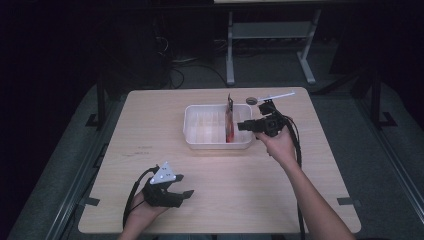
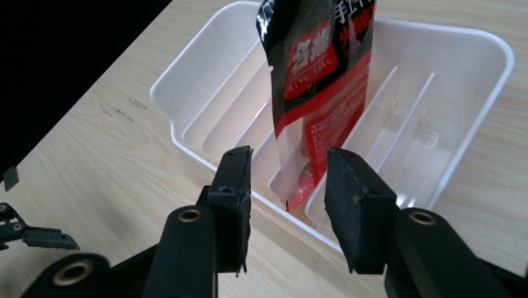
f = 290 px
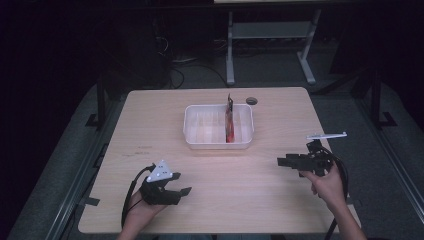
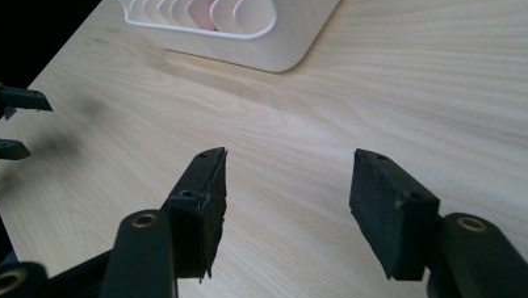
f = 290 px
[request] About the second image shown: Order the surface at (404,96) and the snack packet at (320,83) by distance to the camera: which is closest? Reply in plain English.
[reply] Between the surface at (404,96) and the snack packet at (320,83), the one closer to the camera is the snack packet at (320,83).
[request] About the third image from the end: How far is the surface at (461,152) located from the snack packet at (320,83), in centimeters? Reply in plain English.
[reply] Measured in 3D, the distance from the surface at (461,152) to the snack packet at (320,83) is 7.5 cm.
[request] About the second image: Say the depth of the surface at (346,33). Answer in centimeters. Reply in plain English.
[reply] The depth of the surface at (346,33) is 15.4 cm.
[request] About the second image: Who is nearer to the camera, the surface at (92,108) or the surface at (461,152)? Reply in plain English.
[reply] Looking at the surface at (92,108) and the surface at (461,152), what sits nearer the lens is the surface at (461,152).
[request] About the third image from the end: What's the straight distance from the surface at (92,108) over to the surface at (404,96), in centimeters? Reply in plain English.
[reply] The real-world distance between the surface at (92,108) and the surface at (404,96) is approximately 44.3 cm.
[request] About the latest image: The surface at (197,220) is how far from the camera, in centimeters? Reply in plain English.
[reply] The camera sees the surface at (197,220) at a depth of 7.1 cm.
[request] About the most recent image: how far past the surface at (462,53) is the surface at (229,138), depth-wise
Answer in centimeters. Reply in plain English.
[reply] The surface at (229,138) is more remote from the camera than the surface at (462,53) by 5.5 cm.
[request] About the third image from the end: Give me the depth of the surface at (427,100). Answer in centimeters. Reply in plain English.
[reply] Along the camera's viewing axis, the surface at (427,100) is 19.9 cm out.
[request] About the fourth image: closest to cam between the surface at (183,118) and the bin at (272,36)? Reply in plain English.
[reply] Of the surface at (183,118) and the bin at (272,36), nearest the camera position is the bin at (272,36).
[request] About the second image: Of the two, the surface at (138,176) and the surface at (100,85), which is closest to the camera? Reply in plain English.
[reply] Between the surface at (100,85) and the surface at (138,176), the nearer to the camera turns out to be the surface at (138,176).
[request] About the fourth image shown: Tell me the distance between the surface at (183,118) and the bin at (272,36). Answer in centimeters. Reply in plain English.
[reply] A straight line from the surface at (183,118) to the bin at (272,36) would be 12.3 cm long.
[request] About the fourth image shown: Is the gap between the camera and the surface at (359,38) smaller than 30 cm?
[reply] yes
